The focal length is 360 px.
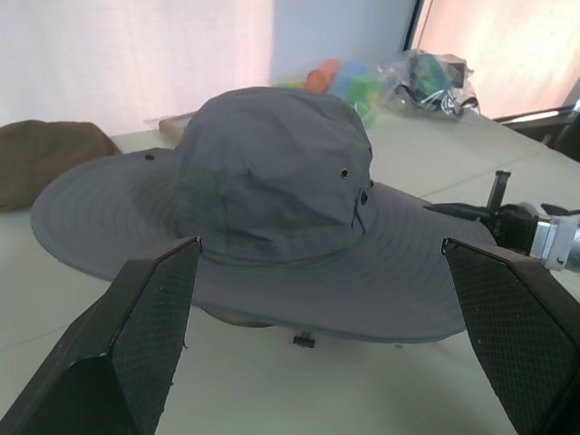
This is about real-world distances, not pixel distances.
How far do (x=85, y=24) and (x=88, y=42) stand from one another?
0.027 m

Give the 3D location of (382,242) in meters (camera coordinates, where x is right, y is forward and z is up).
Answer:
(0.068, 0.263, -0.017)

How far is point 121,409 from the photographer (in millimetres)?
62

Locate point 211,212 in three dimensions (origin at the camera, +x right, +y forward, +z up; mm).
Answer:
(-51, 233, 4)

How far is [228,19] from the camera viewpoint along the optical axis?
0.686 meters

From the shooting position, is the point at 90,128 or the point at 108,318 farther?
the point at 90,128

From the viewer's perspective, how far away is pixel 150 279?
0.071 meters

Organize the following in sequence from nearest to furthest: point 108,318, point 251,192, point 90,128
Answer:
point 108,318, point 251,192, point 90,128

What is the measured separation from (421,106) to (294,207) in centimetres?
72.3

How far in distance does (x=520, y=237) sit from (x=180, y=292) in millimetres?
352

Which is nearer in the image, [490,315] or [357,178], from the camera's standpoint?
[490,315]

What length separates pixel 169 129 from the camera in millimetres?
640

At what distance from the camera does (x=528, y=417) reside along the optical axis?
0.224 feet

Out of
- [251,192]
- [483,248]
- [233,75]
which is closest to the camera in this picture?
[483,248]

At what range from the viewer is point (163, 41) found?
64.7cm

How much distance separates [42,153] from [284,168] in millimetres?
430

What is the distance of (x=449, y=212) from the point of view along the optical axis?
345 mm

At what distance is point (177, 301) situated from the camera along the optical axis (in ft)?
0.281

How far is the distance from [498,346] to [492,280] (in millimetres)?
15

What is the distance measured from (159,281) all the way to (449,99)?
0.909m

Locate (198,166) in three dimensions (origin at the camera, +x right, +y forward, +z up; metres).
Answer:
(-0.058, 0.226, 0.033)

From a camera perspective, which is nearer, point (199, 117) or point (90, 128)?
point (199, 117)

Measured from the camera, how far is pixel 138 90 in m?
0.675
